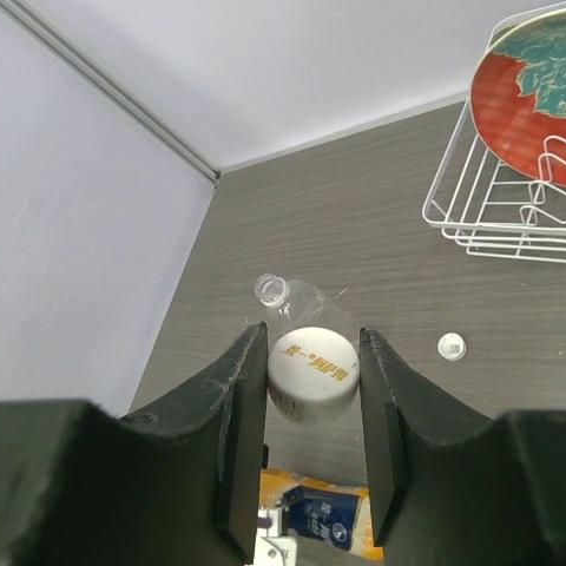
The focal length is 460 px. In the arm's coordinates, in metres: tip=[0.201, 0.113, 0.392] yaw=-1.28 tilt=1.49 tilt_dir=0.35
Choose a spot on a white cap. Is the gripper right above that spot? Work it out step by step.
White cap: pixel (314, 364)
Where the gripper would land: (316, 338)
Offset right in the image ~ 0.002 m
Offset up in the image ~ -0.011 m
Image right, in the arm's axes = (cos(yaw), sin(yaw)) = (cos(-1.28), sin(-1.28)) = (0.287, -0.958)
Image up, in the arm's axes = (-sin(yaw), cos(yaw)) = (0.958, 0.287)
Move = offset right * image right + offset up * image up = 0.002 * (0.287, -0.958) + (-0.011) * (0.958, 0.287) = (-0.010, -0.005) m
Goal = tip + move = (0.201, 0.113) + (-0.010, -0.005) = (0.191, 0.108) m
Length of the move = sqrt((-0.010)**2 + (-0.005)**2) = 0.011 m
Lined up (within 0.02 m)? 0.011 < 0.02, so yes
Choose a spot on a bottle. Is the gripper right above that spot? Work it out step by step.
Bottle: pixel (295, 303)
Where the gripper would land: (316, 338)
Offset right in the image ~ -0.177 m
Offset up in the image ~ 0.179 m
Image right, in the arm's axes = (cos(yaw), sin(yaw)) = (cos(-1.28), sin(-1.28)) = (0.287, -0.958)
Image up, in the arm's axes = (-sin(yaw), cos(yaw)) = (0.958, 0.287)
Move = offset right * image right + offset up * image up = -0.177 * (0.287, -0.958) + 0.179 * (0.958, 0.287) = (0.121, 0.221) m
Goal = tip + move = (0.201, 0.113) + (0.121, 0.221) = (0.322, 0.334) m
Length of the move = sqrt(0.121**2 + 0.221**2) = 0.252 m
Lined up (within 0.02 m)? 0.252 >= 0.02, so no
